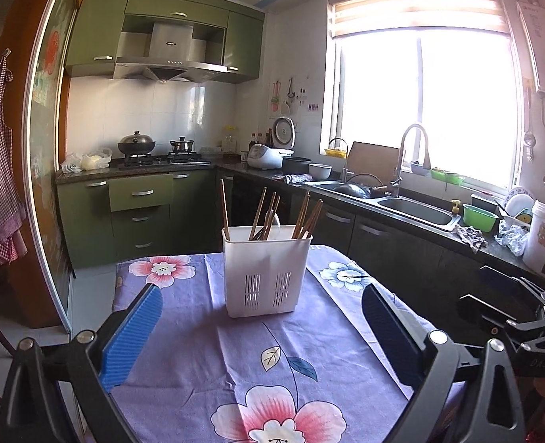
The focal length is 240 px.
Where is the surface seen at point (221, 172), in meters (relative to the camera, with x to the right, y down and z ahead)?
(-0.394, -0.385, 1.848)

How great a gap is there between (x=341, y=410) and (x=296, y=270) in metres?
0.244

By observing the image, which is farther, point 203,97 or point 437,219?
point 203,97

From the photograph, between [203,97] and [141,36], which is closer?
[141,36]

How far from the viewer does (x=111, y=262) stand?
1586 mm

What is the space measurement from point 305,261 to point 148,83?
2.259 meters

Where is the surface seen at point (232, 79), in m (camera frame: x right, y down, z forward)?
(-0.388, -1.427, 2.124)

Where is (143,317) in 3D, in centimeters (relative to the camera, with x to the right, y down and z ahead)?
(-5.3, 4.0, 8.6)

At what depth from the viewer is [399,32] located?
112.7 centimetres

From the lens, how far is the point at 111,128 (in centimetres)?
170.5

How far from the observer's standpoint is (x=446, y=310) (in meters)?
0.687

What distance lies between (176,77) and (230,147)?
933mm

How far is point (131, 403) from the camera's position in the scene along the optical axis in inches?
8.30

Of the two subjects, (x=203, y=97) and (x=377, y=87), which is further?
(x=203, y=97)

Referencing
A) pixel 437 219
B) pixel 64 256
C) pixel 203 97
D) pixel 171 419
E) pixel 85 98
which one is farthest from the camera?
pixel 203 97

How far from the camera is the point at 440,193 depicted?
1137mm

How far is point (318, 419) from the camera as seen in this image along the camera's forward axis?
232 millimetres

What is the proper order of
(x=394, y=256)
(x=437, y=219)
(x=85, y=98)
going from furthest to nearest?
(x=85, y=98)
(x=437, y=219)
(x=394, y=256)

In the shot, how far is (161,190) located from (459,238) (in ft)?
5.692

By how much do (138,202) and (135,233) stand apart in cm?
28.5

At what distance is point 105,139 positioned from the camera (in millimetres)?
1699

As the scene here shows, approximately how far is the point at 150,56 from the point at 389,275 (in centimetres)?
219.8

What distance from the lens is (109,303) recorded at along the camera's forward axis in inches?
50.73
